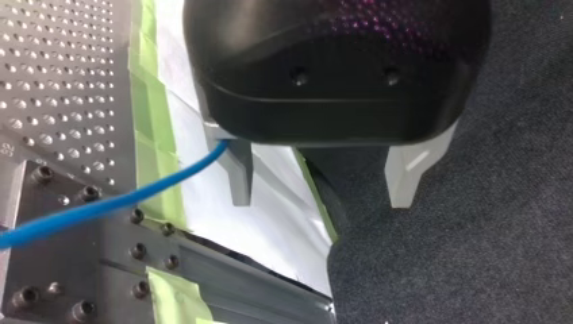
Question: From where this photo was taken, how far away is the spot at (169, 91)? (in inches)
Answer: About 18.8 inches from the camera.

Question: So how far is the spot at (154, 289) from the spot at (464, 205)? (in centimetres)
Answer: roughly 41.7 centimetres

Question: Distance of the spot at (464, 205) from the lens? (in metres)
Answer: Roughly 0.542 metres from the viewpoint.

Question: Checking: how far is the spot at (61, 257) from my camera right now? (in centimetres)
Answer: The camera is 22.5 centimetres from the spot at (61, 257).

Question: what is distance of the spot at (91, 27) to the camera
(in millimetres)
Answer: Estimated at 408 millimetres.

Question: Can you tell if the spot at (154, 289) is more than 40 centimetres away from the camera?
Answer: No.

